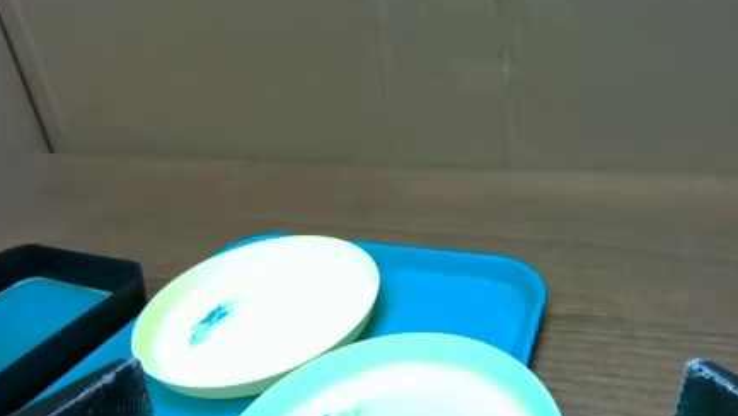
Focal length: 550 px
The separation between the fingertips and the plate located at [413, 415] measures 24.2 centimeters.
